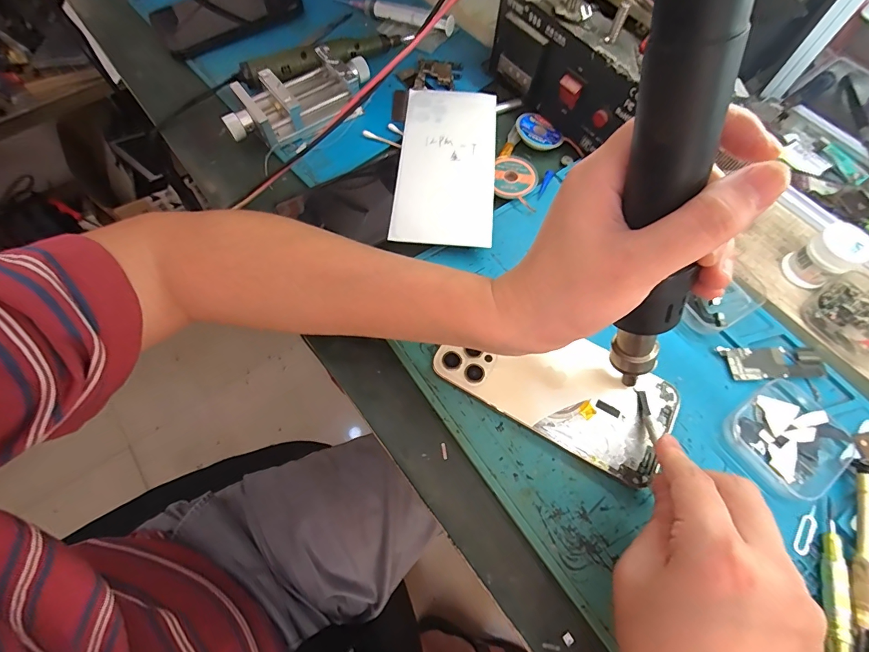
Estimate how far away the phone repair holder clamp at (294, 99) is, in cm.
36.9
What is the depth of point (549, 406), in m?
0.275
